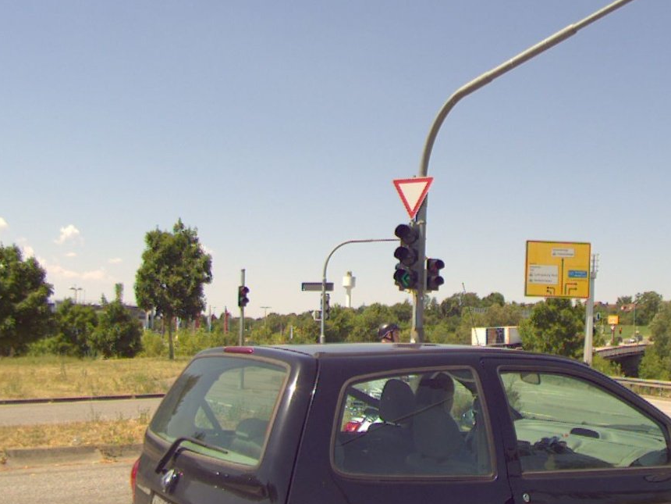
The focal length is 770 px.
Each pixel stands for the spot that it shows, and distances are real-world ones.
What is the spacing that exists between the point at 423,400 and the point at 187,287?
41.5 m

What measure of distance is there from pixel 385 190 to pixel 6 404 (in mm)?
7743

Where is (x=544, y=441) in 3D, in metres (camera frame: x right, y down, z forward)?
(1.10, 0.95, 3.91)

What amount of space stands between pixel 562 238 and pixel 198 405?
48594 millimetres

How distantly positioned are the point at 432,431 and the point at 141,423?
4.75 ft

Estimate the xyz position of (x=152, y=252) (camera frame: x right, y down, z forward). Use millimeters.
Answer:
(-10418, 108, 44847)

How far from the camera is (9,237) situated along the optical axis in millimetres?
44076

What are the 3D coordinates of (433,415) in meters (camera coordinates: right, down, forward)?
(0.50, 0.80, 3.87)

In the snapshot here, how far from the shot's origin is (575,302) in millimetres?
60228

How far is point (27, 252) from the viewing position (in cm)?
4231

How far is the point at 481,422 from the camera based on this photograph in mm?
4739

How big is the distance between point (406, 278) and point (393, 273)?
0.85 feet

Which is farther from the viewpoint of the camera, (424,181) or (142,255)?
(142,255)

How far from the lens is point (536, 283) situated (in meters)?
49.0

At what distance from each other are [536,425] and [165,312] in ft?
140

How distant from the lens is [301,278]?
33.9 meters

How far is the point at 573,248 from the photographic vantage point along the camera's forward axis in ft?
161

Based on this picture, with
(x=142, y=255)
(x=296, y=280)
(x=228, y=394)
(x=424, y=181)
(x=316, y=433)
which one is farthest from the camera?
(x=142, y=255)

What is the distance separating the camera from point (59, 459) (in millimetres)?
7906

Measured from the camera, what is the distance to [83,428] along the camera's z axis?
9163 millimetres

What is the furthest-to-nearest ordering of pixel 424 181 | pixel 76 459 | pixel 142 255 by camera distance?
pixel 142 255, pixel 424 181, pixel 76 459

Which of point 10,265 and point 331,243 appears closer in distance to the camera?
point 331,243
